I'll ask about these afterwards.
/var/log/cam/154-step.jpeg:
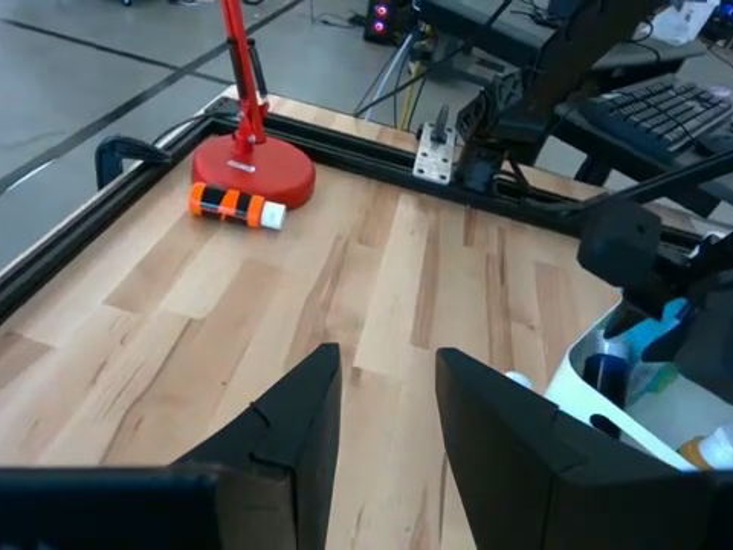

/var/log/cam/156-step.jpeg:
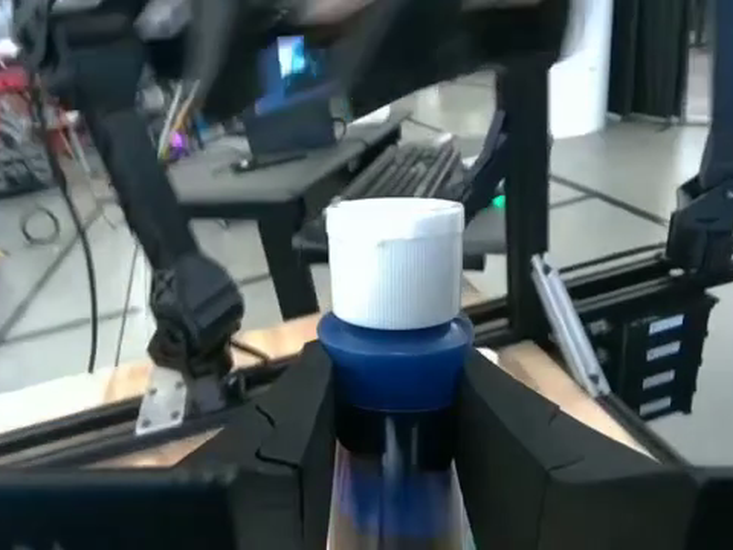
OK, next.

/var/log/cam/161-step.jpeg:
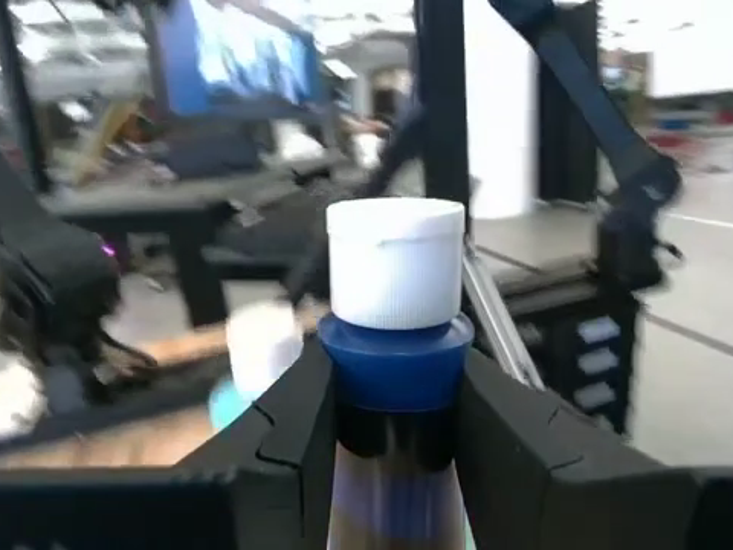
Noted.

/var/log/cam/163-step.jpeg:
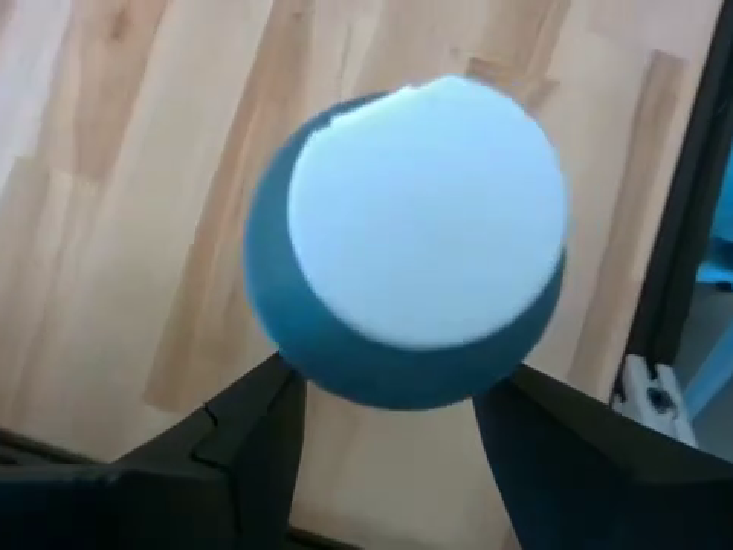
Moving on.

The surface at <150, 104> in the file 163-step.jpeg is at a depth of 209 mm.
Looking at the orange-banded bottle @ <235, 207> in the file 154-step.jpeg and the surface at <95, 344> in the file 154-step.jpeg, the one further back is the orange-banded bottle @ <235, 207> in the file 154-step.jpeg.
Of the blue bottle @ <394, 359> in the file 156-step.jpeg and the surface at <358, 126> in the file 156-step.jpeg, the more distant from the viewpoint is the surface at <358, 126> in the file 156-step.jpeg.
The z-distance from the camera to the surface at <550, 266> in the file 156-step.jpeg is 526 mm.
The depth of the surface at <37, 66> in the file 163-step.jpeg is 207 mm.
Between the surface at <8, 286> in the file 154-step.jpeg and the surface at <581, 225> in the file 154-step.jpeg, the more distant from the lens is the surface at <581, 225> in the file 154-step.jpeg.
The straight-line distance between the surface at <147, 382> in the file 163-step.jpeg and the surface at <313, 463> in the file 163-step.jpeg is 78 mm.
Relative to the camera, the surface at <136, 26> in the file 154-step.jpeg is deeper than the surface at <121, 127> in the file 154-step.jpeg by 943 mm.
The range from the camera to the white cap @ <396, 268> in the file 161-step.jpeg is 90 mm.
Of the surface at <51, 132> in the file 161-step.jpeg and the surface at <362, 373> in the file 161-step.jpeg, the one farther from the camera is the surface at <51, 132> in the file 161-step.jpeg.
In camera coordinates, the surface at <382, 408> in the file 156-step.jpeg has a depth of 92 mm.
